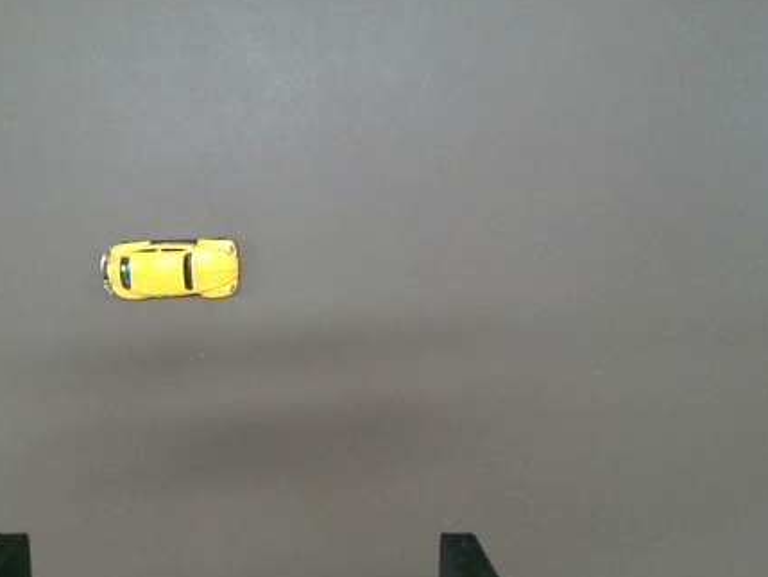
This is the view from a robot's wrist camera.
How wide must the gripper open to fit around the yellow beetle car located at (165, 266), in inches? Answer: Around 1.7 inches across.
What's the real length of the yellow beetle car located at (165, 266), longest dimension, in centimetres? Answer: About 11.1 centimetres, I think.
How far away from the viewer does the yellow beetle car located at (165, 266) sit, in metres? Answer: 0.539 metres from the camera.
